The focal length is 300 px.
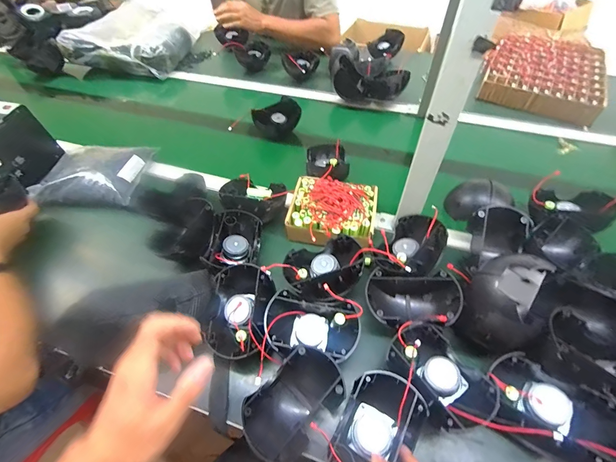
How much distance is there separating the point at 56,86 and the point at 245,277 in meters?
1.19

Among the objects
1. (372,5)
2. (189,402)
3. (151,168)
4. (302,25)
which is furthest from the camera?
(372,5)

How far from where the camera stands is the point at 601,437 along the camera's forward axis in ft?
1.14

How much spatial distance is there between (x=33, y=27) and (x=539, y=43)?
79.93 inches

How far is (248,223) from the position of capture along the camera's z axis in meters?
0.59

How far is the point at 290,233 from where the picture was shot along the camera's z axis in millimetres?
575

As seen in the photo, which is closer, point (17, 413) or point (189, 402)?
point (189, 402)

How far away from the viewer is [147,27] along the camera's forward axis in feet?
3.88

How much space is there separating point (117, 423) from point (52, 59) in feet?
4.66

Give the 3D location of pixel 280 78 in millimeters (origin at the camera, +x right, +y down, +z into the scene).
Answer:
(-98, -543, 1083)

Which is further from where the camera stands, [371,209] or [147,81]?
[147,81]

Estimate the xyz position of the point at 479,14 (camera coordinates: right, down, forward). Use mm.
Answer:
(179, -226, 318)

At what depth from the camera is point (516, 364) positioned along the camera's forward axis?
0.41 metres

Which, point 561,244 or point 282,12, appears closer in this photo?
point 561,244

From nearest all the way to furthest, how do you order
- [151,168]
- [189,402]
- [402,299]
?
[189,402] → [402,299] → [151,168]

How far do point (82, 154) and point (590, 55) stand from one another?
153.1 cm

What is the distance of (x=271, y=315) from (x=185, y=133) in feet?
3.53

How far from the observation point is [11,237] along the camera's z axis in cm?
60.9

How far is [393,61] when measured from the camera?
1068mm

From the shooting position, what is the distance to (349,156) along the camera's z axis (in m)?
0.77

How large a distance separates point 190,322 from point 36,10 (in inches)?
71.25

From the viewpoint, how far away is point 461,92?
0.38m

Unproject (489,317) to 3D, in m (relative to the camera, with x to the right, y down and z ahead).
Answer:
(0.239, 0.114, 0.401)
